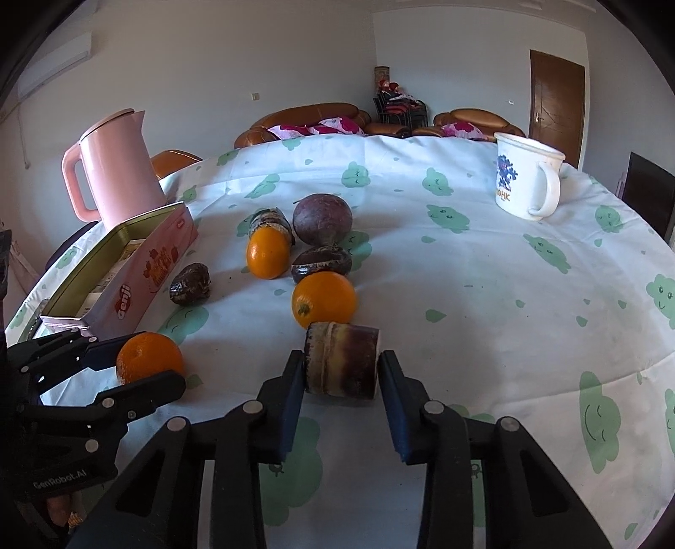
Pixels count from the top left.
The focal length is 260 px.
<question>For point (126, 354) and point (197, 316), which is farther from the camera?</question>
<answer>Point (197, 316) sits farther back.</answer>
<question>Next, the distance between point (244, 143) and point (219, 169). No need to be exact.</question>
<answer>It comes to 2.31 m.</answer>
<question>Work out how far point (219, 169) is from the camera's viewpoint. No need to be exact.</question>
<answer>Looks like 0.41 m.</answer>
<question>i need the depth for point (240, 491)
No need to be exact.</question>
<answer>0.04 m or so.</answer>
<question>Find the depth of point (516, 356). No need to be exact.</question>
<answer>Around 0.13 m.</answer>
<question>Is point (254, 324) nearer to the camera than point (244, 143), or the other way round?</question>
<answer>Point (254, 324) is the nearer one.</answer>
